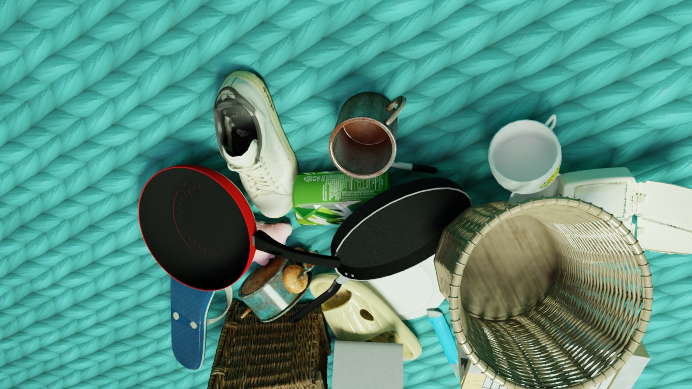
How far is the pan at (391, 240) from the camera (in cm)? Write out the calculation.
Opposite edges: (290, 320), (467, 194)
Real size across the line of sight ≈ 33.5 cm
Size in pixels = √((467 − 290)² + (320 − 194)²) = 217 px
Focal length ≈ 500 px
Distance from the camera = focal length × real size / size in pixels = 500 × 33.5 / 217 = 77.2 cm
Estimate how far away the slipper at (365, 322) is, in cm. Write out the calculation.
Opposite edges: (316, 275), (410, 360)
Real size across the line of sight ≈ 22.9 cm
Size in pixels = √((410 − 316)² + (360 − 275)²) = 127 px
Distance from the camera = focal length × real size / size in pixels = 500 × 22.9 / 127 = 90.2 cm
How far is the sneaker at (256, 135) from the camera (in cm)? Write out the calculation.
Opposite edges: (226, 77), (283, 216)
Real size across the line of sight ≈ 22.4 cm
Size in pixels = √((283 − 226)² + (216 − 77)²) = 150 px
Distance from the camera = focal length × real size / size in pixels = 500 × 22.4 / 150 = 74.7 cm
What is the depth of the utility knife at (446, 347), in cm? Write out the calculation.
Opposite edges: (429, 308), (460, 377)
Real size across the line of sight ≈ 14.4 cm
Size in pixels = √((460 − 429)² + (377 − 308)²) = 76 px
Distance from the camera = focal length × real size / size in pixels = 500 × 14.4 / 76 = 94.7 cm
